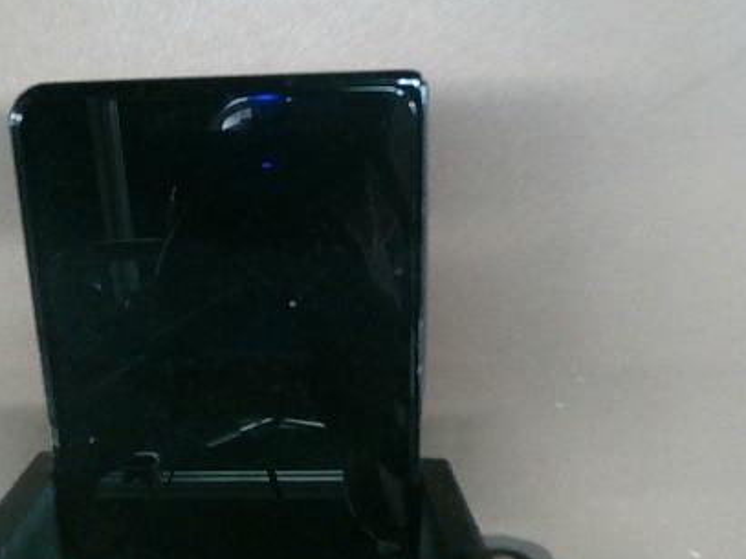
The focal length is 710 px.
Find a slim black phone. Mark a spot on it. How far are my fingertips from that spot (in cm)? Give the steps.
Where the fingertips would meet: at (249, 484), depth ~ 16.4 cm
Slim black phone: at (224, 224), depth ~ 12.4 cm
Forward = object depth - fingertip depth = 12.4 - 16.4 = -4.0 cm
Right of the fingertips ~ -0.2 cm
Down from the fingertips ~ -6.0 cm
Total distance = sqrt(forward**2 + right**2 + down**2) = sqrt((-4.0)**2 + (-0.2)**2 + (-6.0)**2) = 7.2 cm
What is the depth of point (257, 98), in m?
0.119
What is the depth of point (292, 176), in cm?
12.2
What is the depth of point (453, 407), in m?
0.180
